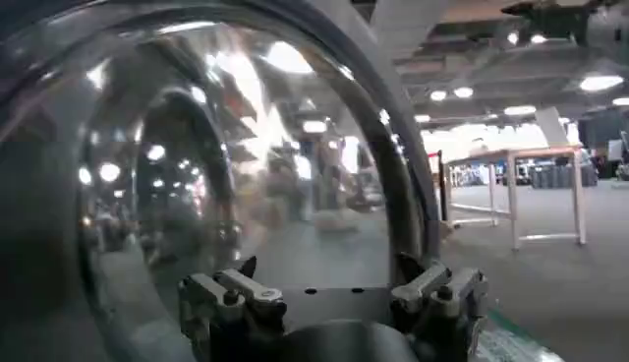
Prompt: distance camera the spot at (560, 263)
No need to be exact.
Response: 7 ft

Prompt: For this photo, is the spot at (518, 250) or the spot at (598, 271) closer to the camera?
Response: The spot at (598, 271)

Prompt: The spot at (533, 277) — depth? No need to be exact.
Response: 6 ft

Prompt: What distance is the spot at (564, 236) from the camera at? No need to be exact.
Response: 9 ft

